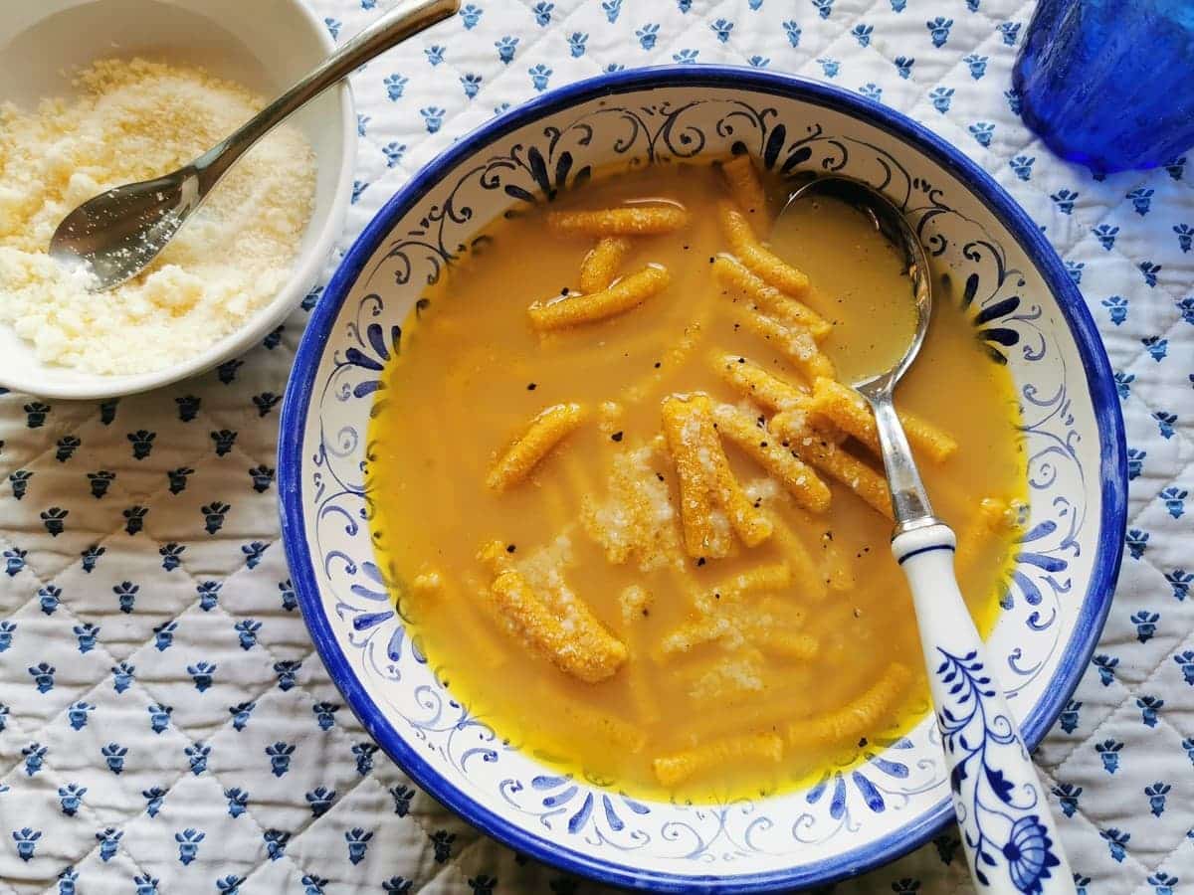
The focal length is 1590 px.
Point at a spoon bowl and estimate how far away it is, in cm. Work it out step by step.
Location: (899, 244)
Edge pixels: (849, 177), (915, 353)
Span in pixels = √((915 − 849)² + (353 − 177)²) = 188 px
Real span ≈ 5.2 cm
Depth = focal length × real span ÷ span in pixels = 1590 × 5.2 ÷ 188 = 44.0 cm
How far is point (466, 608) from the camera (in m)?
0.430
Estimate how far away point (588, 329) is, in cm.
44.0
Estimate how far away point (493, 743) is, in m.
0.424
